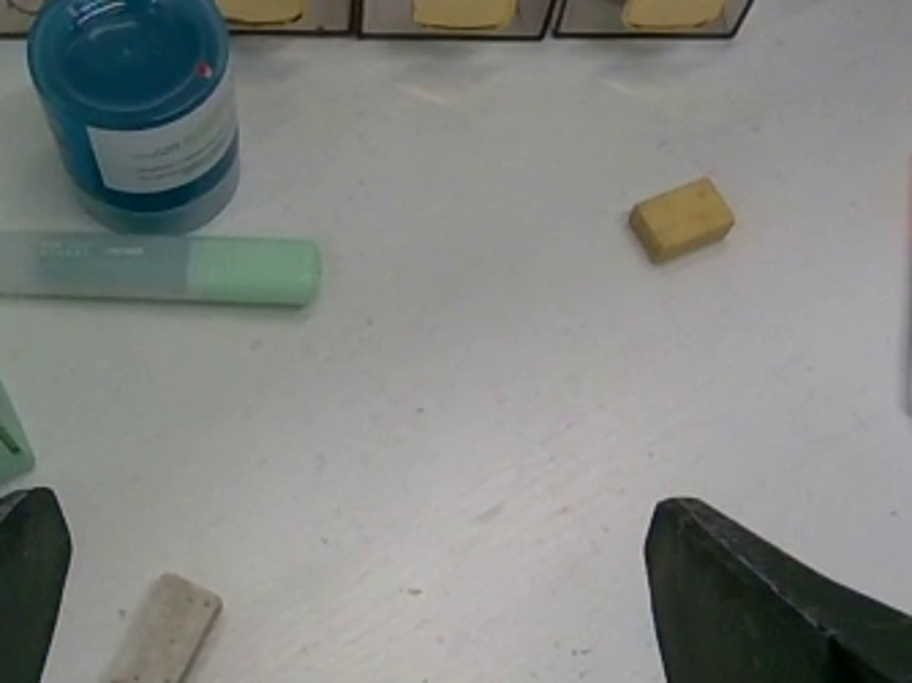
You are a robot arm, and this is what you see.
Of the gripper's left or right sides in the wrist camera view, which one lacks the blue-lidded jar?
Right
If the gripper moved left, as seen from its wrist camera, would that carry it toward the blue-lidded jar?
Yes
